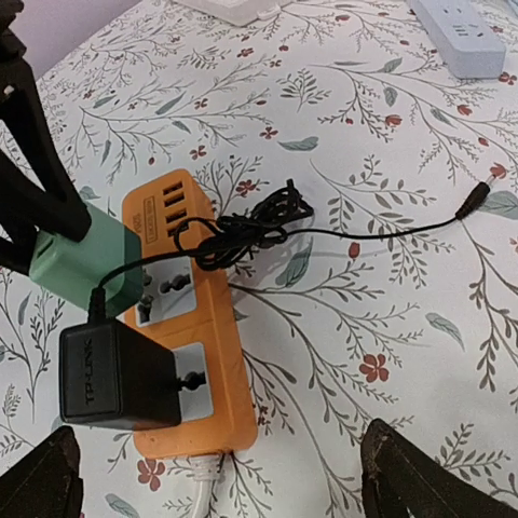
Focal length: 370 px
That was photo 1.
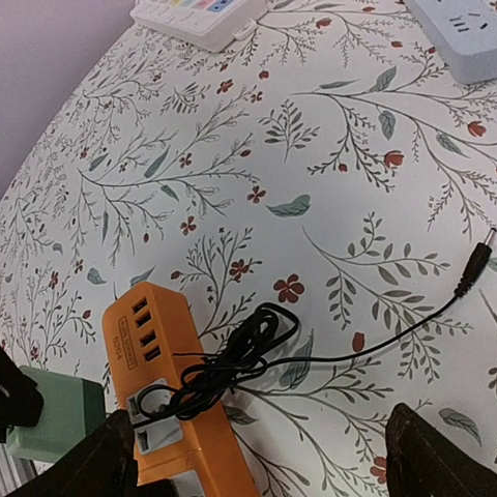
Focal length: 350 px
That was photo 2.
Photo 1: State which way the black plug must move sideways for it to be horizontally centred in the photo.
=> Right
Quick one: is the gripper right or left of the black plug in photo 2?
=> Left
